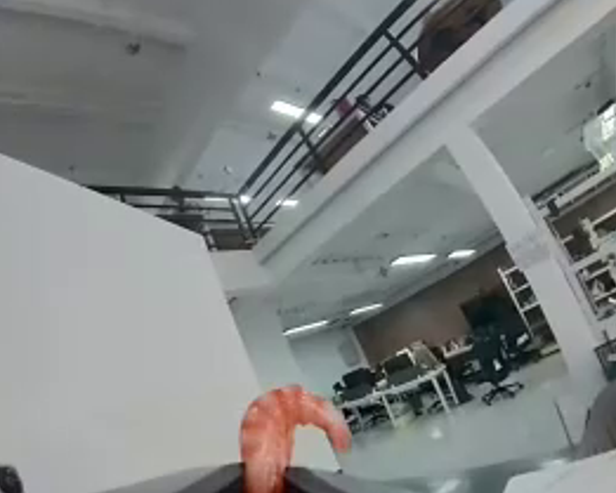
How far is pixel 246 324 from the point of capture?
16.572ft

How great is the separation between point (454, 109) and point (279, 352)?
402.1 centimetres

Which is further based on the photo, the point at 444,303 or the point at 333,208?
the point at 444,303

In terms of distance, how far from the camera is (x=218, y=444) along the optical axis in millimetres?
1067

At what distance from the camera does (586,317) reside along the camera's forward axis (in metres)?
1.985

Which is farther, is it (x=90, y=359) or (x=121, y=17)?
(x=121, y=17)

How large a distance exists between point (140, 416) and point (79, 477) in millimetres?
262

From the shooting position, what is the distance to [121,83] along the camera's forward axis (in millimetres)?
4386

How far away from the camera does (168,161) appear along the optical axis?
18.586ft

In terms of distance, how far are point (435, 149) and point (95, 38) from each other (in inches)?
163.59

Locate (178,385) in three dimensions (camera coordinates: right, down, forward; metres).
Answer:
(-0.440, 0.469, 1.089)

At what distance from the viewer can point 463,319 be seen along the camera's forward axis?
7.069 metres

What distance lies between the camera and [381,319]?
7707 millimetres

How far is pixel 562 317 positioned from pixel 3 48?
20.063 ft

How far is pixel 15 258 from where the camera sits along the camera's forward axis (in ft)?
3.053

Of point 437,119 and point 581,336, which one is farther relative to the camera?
point 437,119

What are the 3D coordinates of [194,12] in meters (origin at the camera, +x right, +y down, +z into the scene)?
(-1.340, -2.970, 3.987)
